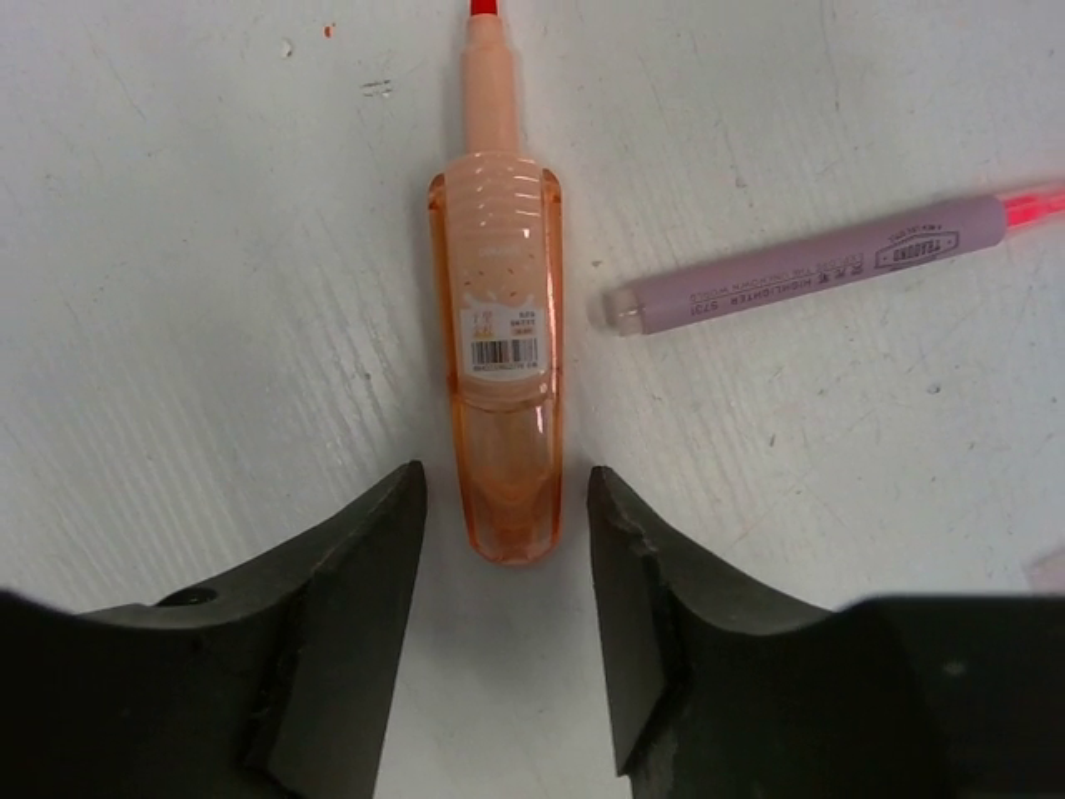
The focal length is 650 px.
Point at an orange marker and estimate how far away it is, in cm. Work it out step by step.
Location: (496, 382)
Endpoints: (438, 282), (561, 282)
Size in pixels = 561 - 438 = 123 px
True size ≈ 2.5 cm
Depth = focal length · true size / size in pixels = 650 · 2.5 / 123 = 13.2 cm
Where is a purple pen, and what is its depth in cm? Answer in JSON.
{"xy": [816, 257], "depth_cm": 13.3}
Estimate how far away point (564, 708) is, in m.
0.163
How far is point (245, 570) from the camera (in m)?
0.087
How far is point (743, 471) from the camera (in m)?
0.150
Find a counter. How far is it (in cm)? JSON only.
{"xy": [202, 248], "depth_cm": 13.9}
